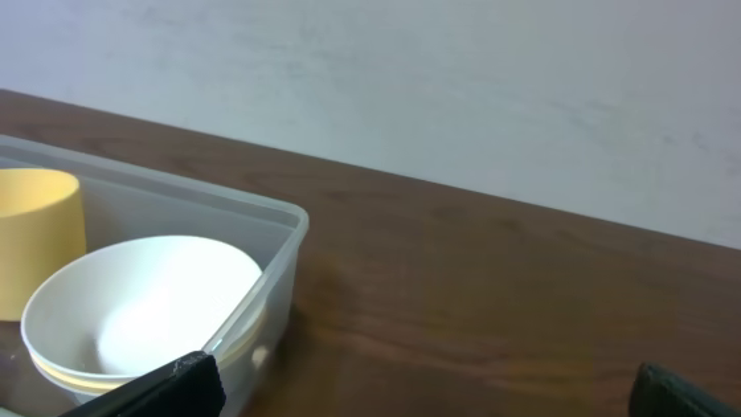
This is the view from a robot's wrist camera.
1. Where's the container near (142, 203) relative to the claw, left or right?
left
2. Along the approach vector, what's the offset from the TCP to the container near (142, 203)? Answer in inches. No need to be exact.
8
